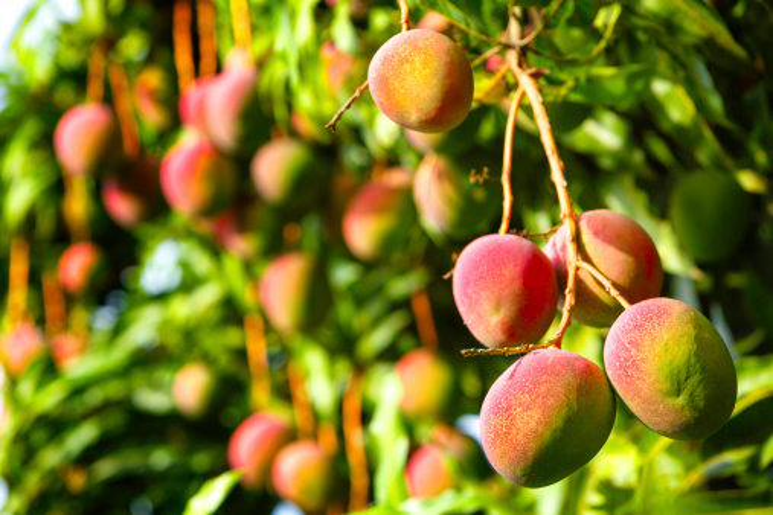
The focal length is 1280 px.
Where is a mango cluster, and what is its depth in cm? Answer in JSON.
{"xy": [569, 384], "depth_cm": 83.4}
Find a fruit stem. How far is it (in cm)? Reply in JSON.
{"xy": [560, 188], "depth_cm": 88.6}
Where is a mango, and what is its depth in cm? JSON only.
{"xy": [671, 369], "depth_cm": 82.2}
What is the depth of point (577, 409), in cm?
83.3
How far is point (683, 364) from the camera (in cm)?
82.1
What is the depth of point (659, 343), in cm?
82.5
